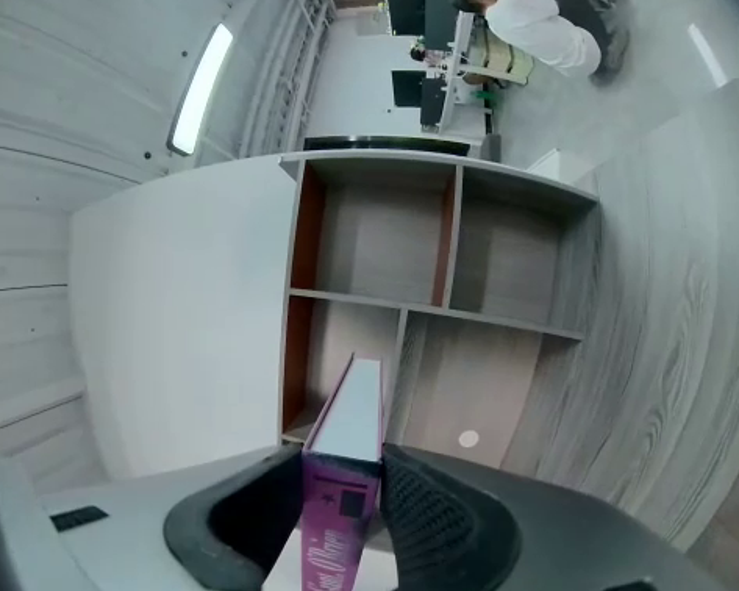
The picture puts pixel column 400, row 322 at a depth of 38.5 centimeters.
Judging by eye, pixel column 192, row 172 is 59.3 centimeters from the camera.
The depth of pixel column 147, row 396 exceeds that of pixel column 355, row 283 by 11.4 centimeters.
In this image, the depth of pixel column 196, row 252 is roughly 58.8 centimeters.
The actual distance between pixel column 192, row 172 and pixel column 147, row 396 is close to 85.7 centimeters.
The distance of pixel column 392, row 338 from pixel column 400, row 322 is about 14.7 centimeters.
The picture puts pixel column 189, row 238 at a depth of 59.1 centimeters.
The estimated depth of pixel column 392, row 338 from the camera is 52.2 centimeters.
